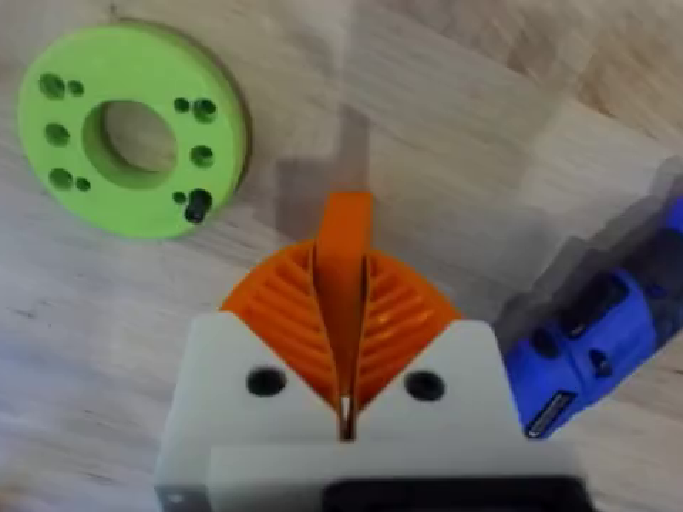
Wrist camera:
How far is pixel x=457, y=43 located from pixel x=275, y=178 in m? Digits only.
0.097
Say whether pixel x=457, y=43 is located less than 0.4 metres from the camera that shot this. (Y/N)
Y
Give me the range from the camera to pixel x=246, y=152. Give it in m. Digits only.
0.233
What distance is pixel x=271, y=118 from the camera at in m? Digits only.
0.226
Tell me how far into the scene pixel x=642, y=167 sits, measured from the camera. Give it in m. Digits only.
0.244
